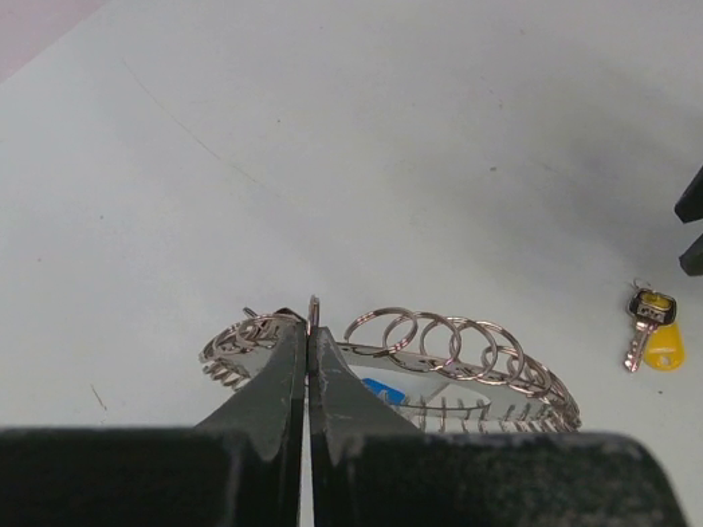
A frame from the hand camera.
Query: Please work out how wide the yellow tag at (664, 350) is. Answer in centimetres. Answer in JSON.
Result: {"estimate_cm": 2.2}
